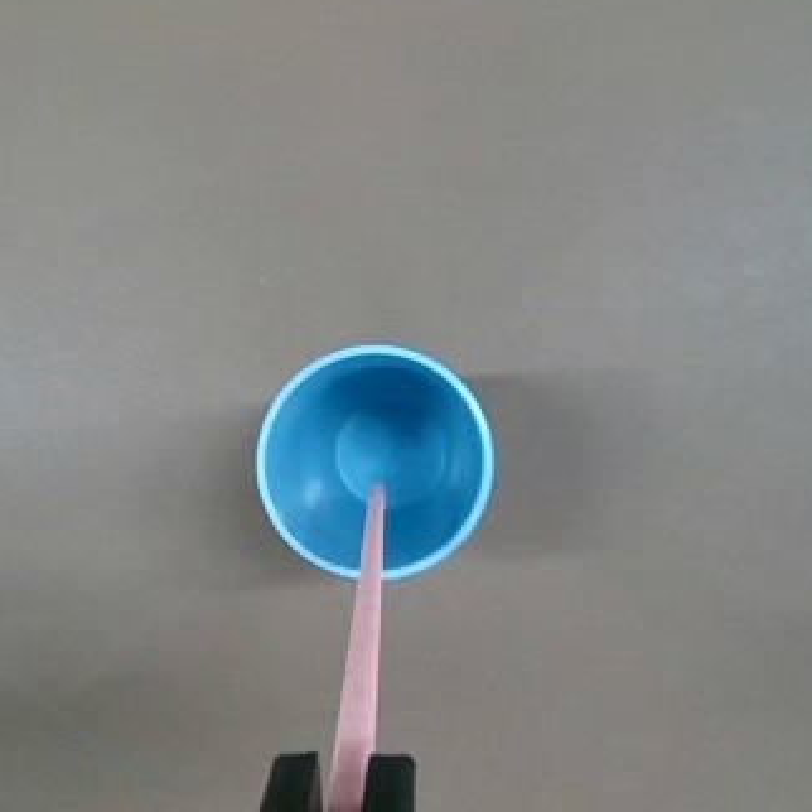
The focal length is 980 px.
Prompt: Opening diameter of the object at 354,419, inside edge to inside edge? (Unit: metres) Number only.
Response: 0.072

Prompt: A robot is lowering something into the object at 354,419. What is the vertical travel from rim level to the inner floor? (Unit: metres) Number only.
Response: 0.095

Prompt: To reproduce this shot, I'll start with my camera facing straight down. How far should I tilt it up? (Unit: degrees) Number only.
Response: 3

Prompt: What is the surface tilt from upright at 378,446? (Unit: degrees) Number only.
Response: 82

